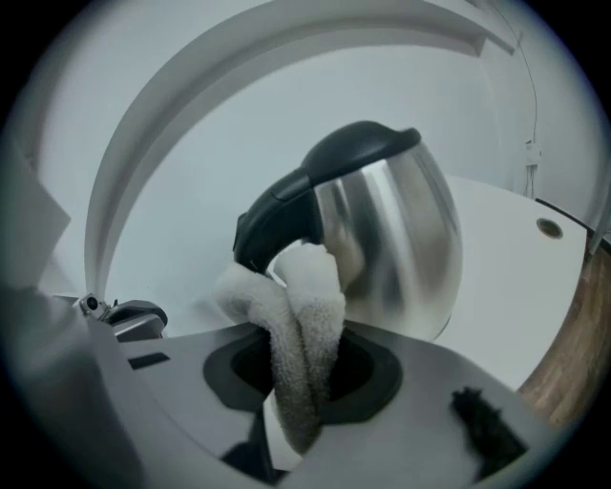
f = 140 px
Query: Is the pale folded cloth at 304,315 less than 4 inches from the camera? (Y/N)
Result: Y
Query: How far does the camera sit from the spot at pixel 271,168, in inches?
Result: Its depth is about 17.3 inches.
Query: From this vantage point, how far off is the spot at pixel 278,318, in inches?
Result: It's about 2.8 inches away.
Query: what's the gap in depth from the spot at pixel 209,179 to the spot at pixel 179,243
(in inches)
Result: Approximately 3.9 inches.
Query: From the spot at pixel 271,168, how far is the pale folded cloth at 304,315, in inches?
Result: approx 18.9 inches
Query: Need depth of the spot at pixel 254,225 from the camera. (in inches)
Result: About 3.8 inches.
Query: In this image, is the spot at pixel 267,239 over 7 inches away from the camera? (Y/N)
Result: N
Query: does the spot at pixel 374,155 exceed 1.7 inches in distance from the camera
(Y/N)
Result: Y
